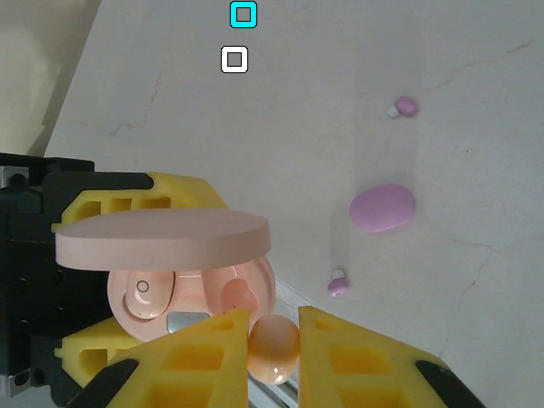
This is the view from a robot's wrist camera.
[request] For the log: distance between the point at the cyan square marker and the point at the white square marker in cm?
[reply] 5.7 centimetres
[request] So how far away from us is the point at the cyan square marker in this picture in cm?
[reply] 42.4 centimetres
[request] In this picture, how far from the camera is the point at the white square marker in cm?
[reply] 42.7 centimetres
